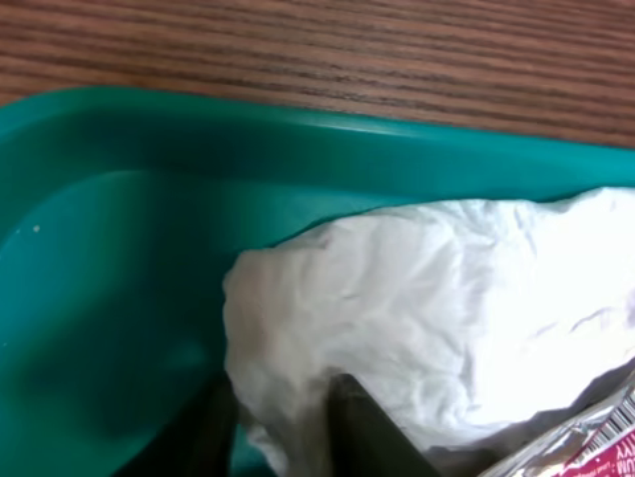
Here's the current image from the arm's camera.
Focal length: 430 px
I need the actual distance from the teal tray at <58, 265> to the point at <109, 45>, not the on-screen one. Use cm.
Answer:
approx. 5.1 centimeters
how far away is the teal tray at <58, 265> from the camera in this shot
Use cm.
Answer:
approx. 9.2 centimeters
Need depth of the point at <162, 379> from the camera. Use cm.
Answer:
approx. 9.8 centimeters
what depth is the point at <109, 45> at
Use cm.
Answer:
approx. 9.3 centimeters
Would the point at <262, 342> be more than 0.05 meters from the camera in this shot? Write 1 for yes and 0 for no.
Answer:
1
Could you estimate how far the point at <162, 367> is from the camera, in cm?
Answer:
approx. 9.7 centimeters
